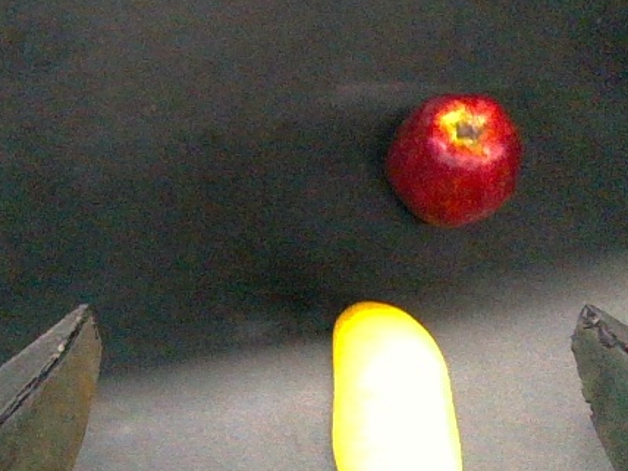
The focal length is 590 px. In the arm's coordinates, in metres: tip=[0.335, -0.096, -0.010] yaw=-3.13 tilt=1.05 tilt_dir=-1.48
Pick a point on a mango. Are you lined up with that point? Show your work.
Mango: at (396, 418)
Going straight down, the gripper lands at: (346, 450)
Gap right in the picture ≈ 0.025 m
Gap up in the picture ≈ 0.013 m
Picture right, in the arm's axes = (cos(yaw), sin(yaw)) = (cos(-3.13), sin(-3.13)) = (-1.000, -0.012)
Picture up, in the arm's axes = (-sin(yaw), cos(yaw)) = (0.012, -1.000)
Move = gap right × picture right + gap up × picture up = 0.025 × (-1.000, -0.012) + 0.013 × (0.012, -1.000) = (-0.025, -0.013) m
Target = tip + move = (0.335, -0.096) + (-0.025, -0.013) = (0.310, -0.109) m
Length of the move = √((-0.025)² + (-0.013)²) = 0.028 m
Lined up (within 0.02 m)? 0.028 ≥ 0.02, so no
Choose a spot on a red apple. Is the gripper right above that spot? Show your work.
Red apple: at (455, 157)
Going straight down, the gripper lands at: (346, 450)
Gap right in the picture ≈ 0.065 m
Gap up in the picture ≈ 0.137 m
Picture right, in the arm's axes = (cos(yaw), sin(yaw)) = (cos(-3.13), sin(-3.13)) = (-1.000, -0.012)
Picture up, in the arm's axes = (-sin(yaw), cos(yaw)) = (0.012, -1.000)
Move = gap right × picture right + gap up × picture up = 0.065 × (-1.000, -0.012) + 0.137 × (0.012, -1.000) = (-0.063, -0.138) m
Target = tip + move = (0.335, -0.096) + (-0.063, -0.138) = (0.272, -0.234) m
Length of the move = √((-0.063)² + (-0.138)²) = 0.152 m
Lined up (within 0.02 m)? 0.152 ≥ 0.02, so no
